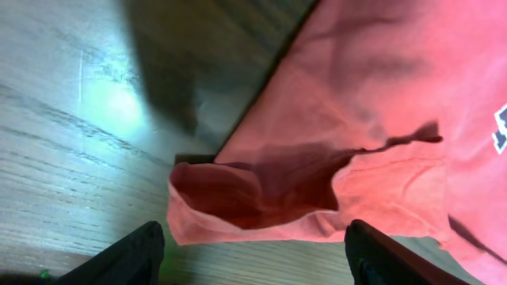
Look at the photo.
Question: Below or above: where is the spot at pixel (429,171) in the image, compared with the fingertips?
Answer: above

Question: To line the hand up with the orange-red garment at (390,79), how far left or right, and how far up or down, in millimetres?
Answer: 75 mm right and 42 mm up

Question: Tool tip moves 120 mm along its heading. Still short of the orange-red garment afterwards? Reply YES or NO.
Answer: NO

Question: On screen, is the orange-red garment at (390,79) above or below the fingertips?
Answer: above

